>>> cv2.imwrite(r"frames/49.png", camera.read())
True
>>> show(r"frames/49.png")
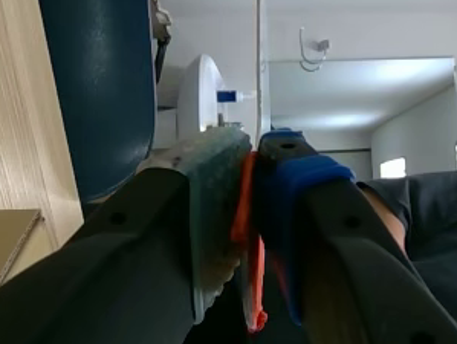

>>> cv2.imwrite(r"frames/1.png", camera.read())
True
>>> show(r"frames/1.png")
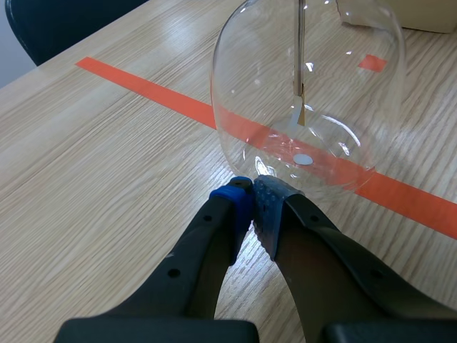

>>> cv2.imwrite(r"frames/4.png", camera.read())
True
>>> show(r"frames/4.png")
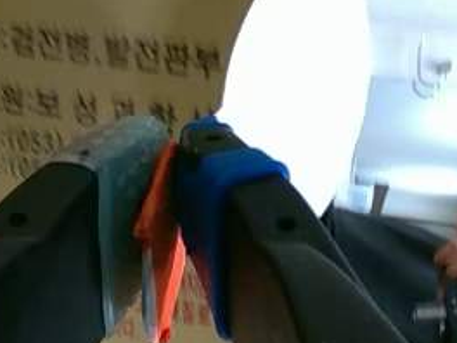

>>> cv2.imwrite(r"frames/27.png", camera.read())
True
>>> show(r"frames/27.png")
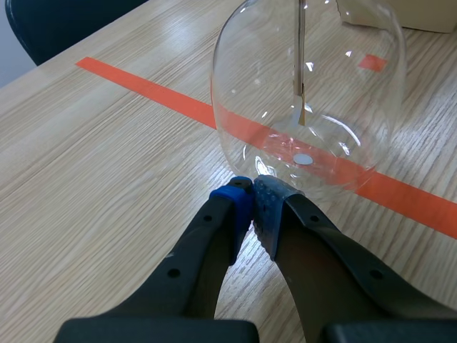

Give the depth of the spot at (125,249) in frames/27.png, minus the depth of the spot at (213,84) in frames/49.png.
-238 cm

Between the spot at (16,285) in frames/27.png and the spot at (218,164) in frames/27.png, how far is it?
15 cm

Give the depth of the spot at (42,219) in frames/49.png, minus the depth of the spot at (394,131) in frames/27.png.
5 cm

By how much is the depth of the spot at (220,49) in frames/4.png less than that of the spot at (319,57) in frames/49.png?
259 cm

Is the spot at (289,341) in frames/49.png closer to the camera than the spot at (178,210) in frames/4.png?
No

